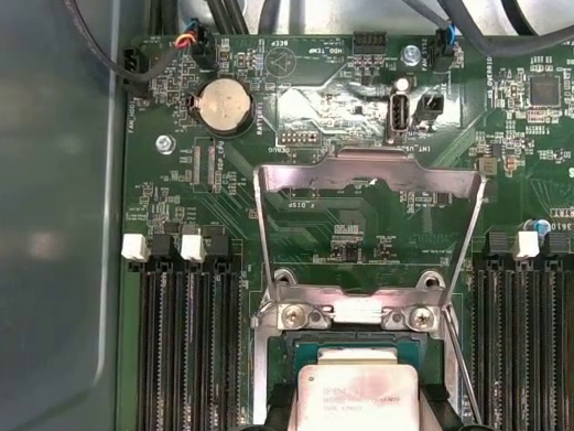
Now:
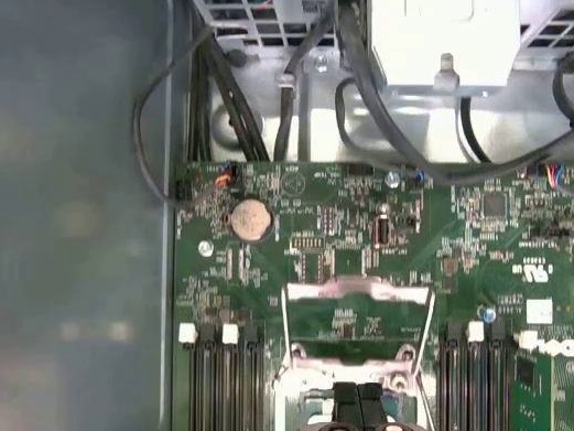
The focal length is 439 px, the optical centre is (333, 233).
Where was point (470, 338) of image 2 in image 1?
[520, 254]
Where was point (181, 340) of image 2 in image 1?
[125, 255]
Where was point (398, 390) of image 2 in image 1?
[419, 330]
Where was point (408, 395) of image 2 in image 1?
[433, 337]
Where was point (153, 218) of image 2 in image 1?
[92, 93]
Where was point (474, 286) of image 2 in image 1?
[519, 193]
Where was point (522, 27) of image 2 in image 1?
out of view
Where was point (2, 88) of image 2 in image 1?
out of view
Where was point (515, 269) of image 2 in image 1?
[572, 173]
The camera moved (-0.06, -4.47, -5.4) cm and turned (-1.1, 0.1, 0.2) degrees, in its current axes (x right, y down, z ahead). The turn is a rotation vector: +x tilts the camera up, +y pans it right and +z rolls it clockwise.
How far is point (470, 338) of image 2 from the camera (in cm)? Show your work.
Same point in image 1: (520, 254)
Lens distortion: small
With the camera's turn undone = (520, 254) rotated by (1.1, -0.1, -0.2) degrees = (519, 245)
Shift in y = 245 - 338 = -93 px
Pixels from centre = 245 - 233 = 12 px
Depth = (focal length * move down - pixels from centre * move ahead) / shift = (439 * (-4.47) - 12 * (-5.4)) / (-93) = (-1962.33 - (-64.8)) / (-93) = -1897.53 / (-93) = 20.4 cm
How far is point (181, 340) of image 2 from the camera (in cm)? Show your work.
Same point in image 1: (125, 255)
Lens distortion: small
With the camera's turn undone = (125, 255) rotated by (1.1, -0.1, -0.2) degrees = (124, 247)
Shift in y = 247 - 340 = -93 px
Pixels from centre = 247 - 233 = 14 px
Depth = (focal length * move down - pixels from centre * move ahead) / shift = (439 * (-4.47) - 14 * (-5.4)) / (-93) = (-1962.33 - (-75.6)) / (-93) = -1886.73 / (-93) = 20.3 cm
